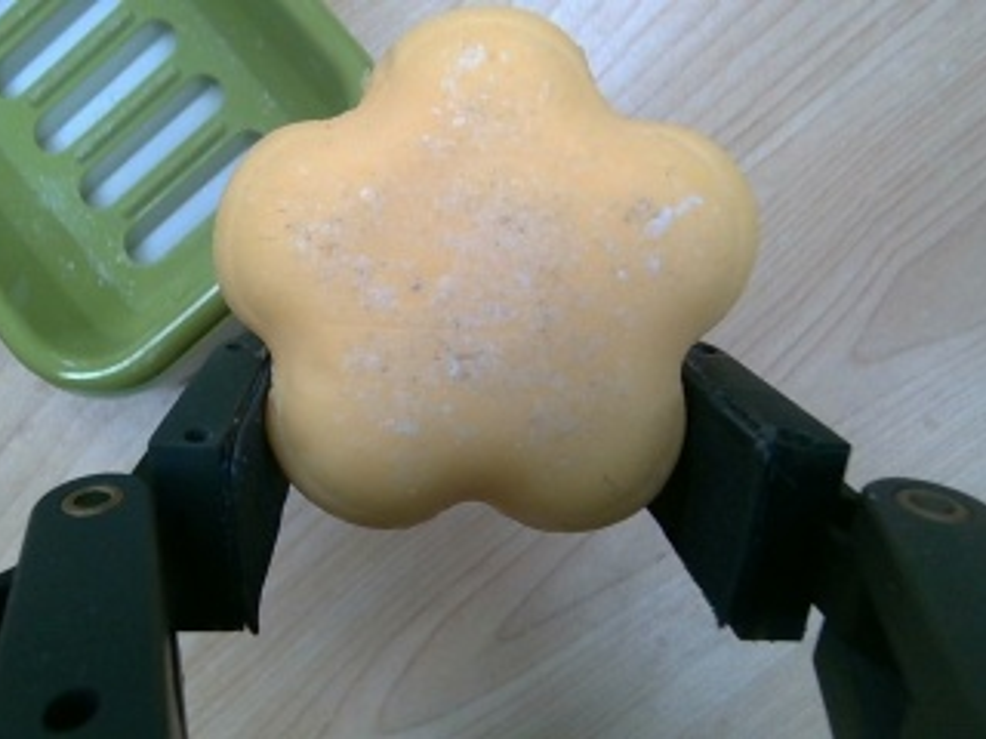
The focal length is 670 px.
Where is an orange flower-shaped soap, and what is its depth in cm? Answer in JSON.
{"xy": [488, 238], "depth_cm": 7.2}
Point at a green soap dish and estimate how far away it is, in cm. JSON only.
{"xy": [47, 121], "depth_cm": 16.0}
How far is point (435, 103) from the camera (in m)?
0.072
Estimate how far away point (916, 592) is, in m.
0.056
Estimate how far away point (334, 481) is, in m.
0.076
